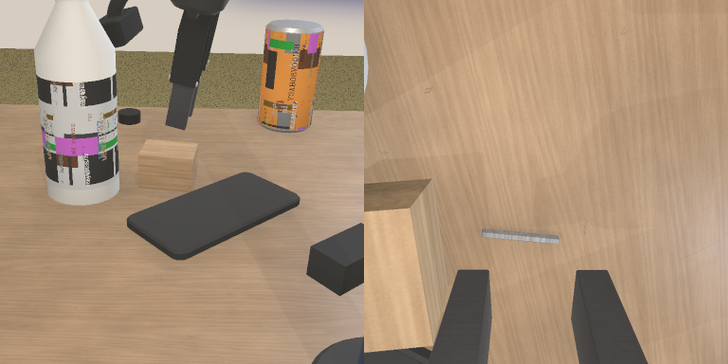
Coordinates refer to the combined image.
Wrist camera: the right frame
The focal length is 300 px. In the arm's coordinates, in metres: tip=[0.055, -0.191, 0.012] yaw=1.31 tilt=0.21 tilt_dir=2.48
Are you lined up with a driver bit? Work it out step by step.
Driver bit: pixel (520, 236)
Going straight down, the gripper lands at: (520, 233)
Error right in the image ≈ -0.001 m
Error up in the image ≈ -0.001 m
Image right, in the arm's axes = (cos(yaw), sin(yaw)) = (cos(1.31), sin(1.31)) = (0.258, 0.966)
Image up, in the arm's axes = (-sin(yaw), cos(yaw)) = (-0.966, 0.258)
Move = error right × image right + error up × image up = -0.001 × (0.258, 0.966) + (-0.001) × (-0.966, 0.258) = (0.001, -0.001) m
Goal = tip + move = (0.055, -0.191) + (0.001, -0.001) = (0.056, -0.192) m
Distance to move = √(0.001² + (-0.001)²) = 0.001 m
Lined up (within 0.02 m)? 0.001 < 0.02, so yes
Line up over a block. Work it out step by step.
Block: pixel (367, 266)
Going straight down, the gripper lands at: (520, 233)
Error right in the image ≈ -0.051 m
Error up in the image ≈ 0.005 m, after correcting for the viewing angle (in raw pixels, the point is below the landing spot)
Image right, in the arm's axes = (cos(yaw), sin(yaw)) = (cos(1.31), sin(1.31)) = (0.258, 0.966)
Image up, in the arm's axes = (-sin(yaw), cos(yaw)) = (-0.966, 0.258)
Move = error right × image right + error up × image up = -0.051 × (0.258, 0.966) + 0.005 × (-0.966, 0.258) = (-0.018, -0.048) m
Goal = tip + move = (0.055, -0.191) + (-0.018, -0.048) = (0.037, -0.239) m
Distance to move = √((-0.018)² + (-0.048)²) = 0.051 m
Lined up before the move (within 0.02 m)? 0.051 ≥ 0.02, so no
